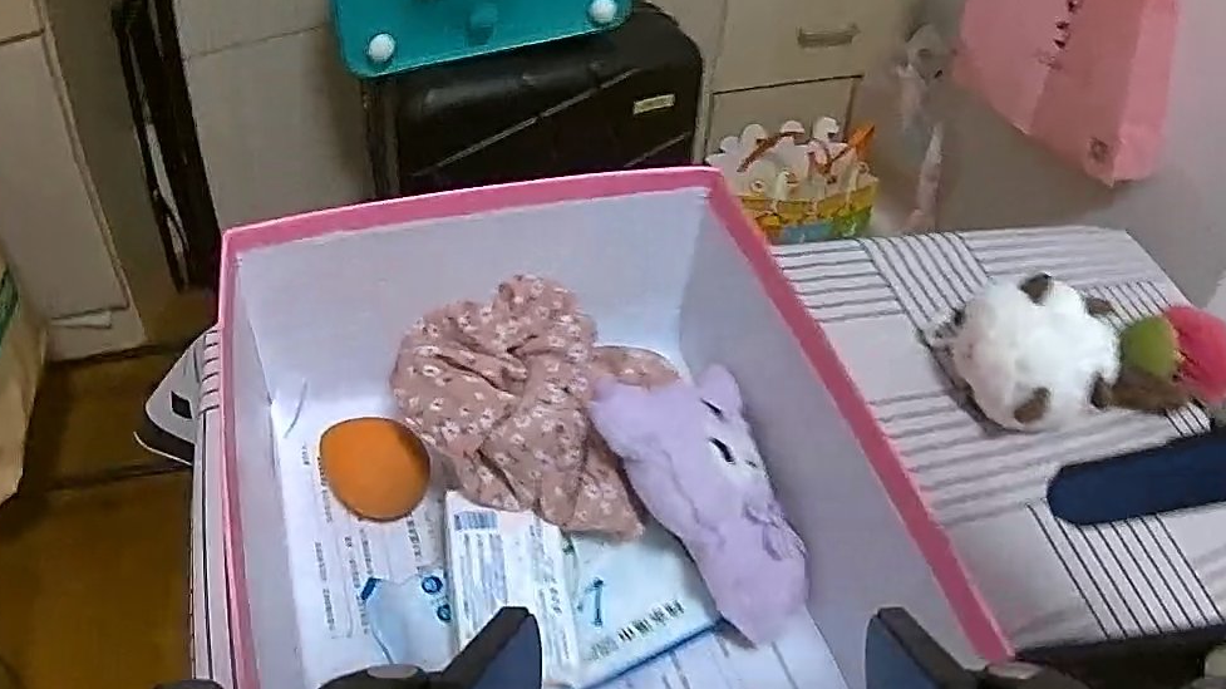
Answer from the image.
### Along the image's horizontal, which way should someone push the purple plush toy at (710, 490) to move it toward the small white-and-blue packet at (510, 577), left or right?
left

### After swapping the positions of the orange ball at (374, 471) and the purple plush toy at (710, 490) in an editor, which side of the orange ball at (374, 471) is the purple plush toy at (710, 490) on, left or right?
left

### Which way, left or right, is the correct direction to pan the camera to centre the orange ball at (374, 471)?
left

